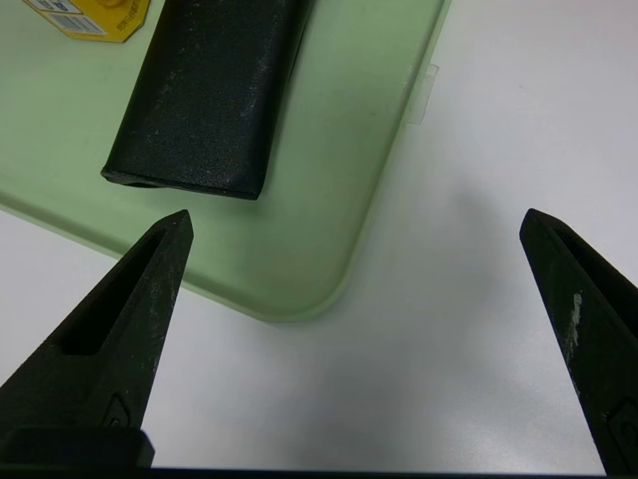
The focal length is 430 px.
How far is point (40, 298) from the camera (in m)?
0.236
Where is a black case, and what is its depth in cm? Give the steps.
Pixel: (195, 137)
Edge pixels: (140, 72), (278, 109)
Apparent span = √((278 - 140)² + (109 - 72)²) = 143 px
Actual span ≈ 6.6 cm
Distance from the camera = focal length × actual span / apparent span = 430 × 6.6 / 143 = 19.8 cm
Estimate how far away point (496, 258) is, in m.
0.186
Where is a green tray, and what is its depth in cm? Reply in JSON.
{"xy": [8, 92], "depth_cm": 26.1}
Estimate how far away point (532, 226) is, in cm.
11.3
